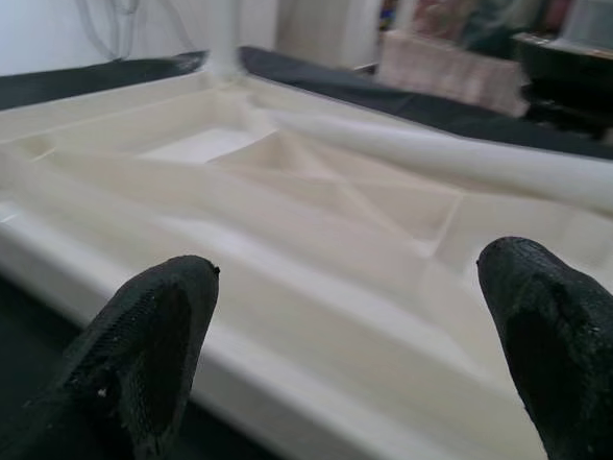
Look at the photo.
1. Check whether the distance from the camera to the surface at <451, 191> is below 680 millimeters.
Yes.
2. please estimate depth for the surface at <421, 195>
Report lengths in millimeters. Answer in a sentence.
From where the picture was taken, the surface at <421, 195> is about 326 millimeters away.
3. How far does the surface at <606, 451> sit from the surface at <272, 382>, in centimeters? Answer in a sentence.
In the real scene, the surface at <272, 382> and the surface at <606, 451> are separated by 11.6 centimeters, point to point.
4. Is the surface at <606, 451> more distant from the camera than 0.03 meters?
Yes.
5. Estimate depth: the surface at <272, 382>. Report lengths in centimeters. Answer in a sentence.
Along the camera's viewing axis, the surface at <272, 382> is 15.9 centimeters out.
